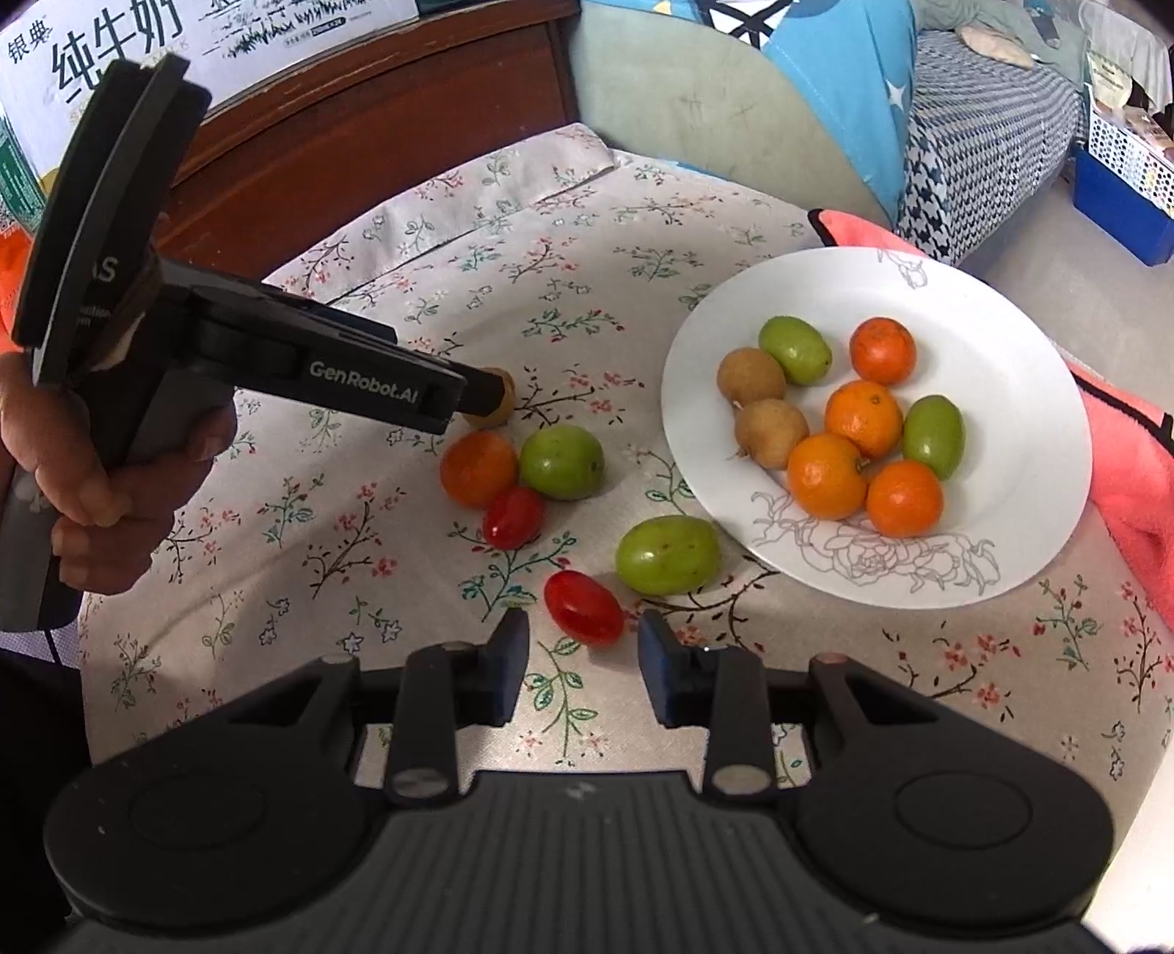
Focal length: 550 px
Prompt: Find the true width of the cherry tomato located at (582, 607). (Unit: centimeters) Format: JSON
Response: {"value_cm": 2.0}

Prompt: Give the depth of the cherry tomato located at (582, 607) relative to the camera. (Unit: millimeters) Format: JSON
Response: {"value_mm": 176}

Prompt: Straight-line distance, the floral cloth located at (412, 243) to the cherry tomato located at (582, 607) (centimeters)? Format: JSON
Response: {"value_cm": 33.4}

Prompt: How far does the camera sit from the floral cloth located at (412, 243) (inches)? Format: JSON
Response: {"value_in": 14.9}

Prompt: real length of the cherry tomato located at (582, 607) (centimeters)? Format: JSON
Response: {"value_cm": 3.2}

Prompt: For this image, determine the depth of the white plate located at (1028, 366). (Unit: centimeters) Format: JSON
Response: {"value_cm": 18.9}

